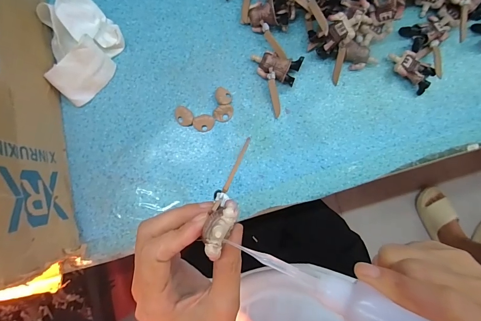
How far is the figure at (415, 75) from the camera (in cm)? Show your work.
Edges: (389, 55), (425, 90)
Physical span ≈ 6.3 cm
Apparent span = √((425 − 389)² + (90 − 55)²) = 50 px
Focal length ≈ 290 px
Distance from the camera = focal length × physical span ÷ apparent span = 290 × 6.3 ÷ 50 = 36.5 cm
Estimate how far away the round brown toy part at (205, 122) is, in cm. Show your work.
Edges: (192, 123), (214, 123)
Physical span ≈ 2.6 cm
Apparent span = 214 − 192 = 22 px
Distance from the camera = focal length × physical span ÷ apparent span = 290 × 2.6 ÷ 22 = 34.3 cm
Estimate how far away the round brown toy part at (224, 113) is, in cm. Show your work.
Edges: (212, 113), (233, 113)
Physical span ≈ 2.4 cm
Apparent span = 233 − 212 = 21 px
Distance from the camera = focal length × physical span ÷ apparent span = 290 × 2.4 ÷ 21 = 33.1 cm
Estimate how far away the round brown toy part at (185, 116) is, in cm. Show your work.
Edges: (183, 106), (183, 126)
Physical span ≈ 2.4 cm
Apparent span = 126 − 106 = 20 px
Distance from the camera = focal length × physical span ÷ apparent span = 290 × 2.4 ÷ 20 = 34.8 cm
